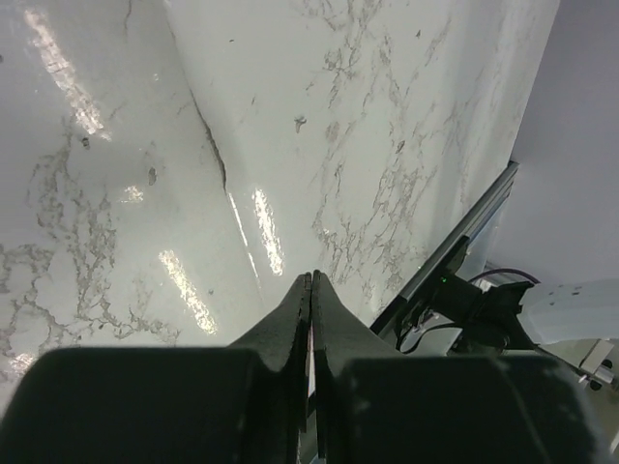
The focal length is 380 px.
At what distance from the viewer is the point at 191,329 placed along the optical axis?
208mm

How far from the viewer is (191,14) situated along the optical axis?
5.30 inches

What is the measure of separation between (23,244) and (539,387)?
0.149 metres

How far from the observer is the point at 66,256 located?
0.452ft

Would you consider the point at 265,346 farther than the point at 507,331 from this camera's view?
No

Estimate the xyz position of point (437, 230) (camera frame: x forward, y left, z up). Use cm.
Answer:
(48.6, -15.7, 0.4)

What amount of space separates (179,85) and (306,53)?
0.071 metres

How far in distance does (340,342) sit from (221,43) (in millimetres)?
126

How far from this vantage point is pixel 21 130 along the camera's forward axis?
4.39 inches

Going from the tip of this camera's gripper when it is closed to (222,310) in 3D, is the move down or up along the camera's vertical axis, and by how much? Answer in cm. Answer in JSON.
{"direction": "down", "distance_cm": 2.7}

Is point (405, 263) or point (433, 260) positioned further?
point (433, 260)

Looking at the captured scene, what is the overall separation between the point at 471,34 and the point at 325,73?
7.41 inches

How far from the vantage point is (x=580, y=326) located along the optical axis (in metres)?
0.418

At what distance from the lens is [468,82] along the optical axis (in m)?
0.355

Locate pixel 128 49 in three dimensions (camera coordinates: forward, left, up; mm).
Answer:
(124, 62, 61)

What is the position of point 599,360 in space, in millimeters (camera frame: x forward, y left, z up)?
(888, -673, -300)

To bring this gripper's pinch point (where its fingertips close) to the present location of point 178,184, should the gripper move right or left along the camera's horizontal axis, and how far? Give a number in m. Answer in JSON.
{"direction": "left", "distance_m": 0.057}

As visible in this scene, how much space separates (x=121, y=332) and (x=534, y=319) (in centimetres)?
45.6

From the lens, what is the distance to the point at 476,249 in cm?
71.4

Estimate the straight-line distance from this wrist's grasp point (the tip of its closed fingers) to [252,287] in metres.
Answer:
0.094

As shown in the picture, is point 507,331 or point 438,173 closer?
point 438,173

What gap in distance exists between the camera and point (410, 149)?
0.321 m

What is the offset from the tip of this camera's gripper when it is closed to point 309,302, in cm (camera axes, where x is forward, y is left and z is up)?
(-2.4, 0.0, -0.4)

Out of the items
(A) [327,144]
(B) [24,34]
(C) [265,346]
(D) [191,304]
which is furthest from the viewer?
(A) [327,144]

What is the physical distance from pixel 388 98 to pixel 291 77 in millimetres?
98

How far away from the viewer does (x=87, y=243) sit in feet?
0.464

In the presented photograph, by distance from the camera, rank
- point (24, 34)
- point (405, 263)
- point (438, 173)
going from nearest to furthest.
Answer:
point (24, 34) < point (438, 173) < point (405, 263)
